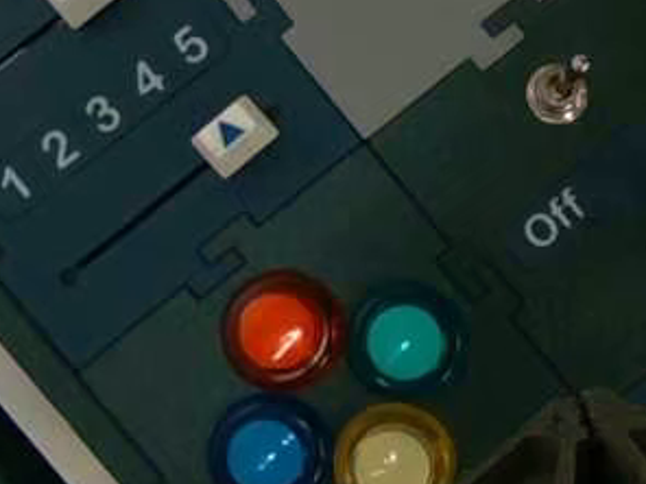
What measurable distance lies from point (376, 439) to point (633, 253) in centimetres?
8.7

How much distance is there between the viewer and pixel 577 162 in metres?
0.258

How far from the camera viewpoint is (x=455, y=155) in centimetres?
26.2

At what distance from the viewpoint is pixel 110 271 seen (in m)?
0.272

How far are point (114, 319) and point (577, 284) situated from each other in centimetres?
12.6

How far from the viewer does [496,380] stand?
0.847 ft

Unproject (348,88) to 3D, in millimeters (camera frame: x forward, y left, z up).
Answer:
(267, -8, 43)

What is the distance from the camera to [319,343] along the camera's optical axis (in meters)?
0.258

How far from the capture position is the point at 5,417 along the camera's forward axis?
29.5 centimetres

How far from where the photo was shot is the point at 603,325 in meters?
0.255

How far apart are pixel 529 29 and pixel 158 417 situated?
0.148 metres

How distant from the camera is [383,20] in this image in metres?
0.267

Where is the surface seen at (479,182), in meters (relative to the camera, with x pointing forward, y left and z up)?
(0.261, -0.044, 0.017)

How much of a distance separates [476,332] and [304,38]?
0.310ft

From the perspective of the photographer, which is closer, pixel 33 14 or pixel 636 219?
pixel 636 219

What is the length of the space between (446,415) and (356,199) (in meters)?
0.065

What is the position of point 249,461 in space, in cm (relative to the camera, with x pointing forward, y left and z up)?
(25.7, 1.8, -5.8)

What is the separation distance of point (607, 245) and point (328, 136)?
0.273ft

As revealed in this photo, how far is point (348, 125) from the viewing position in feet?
0.875
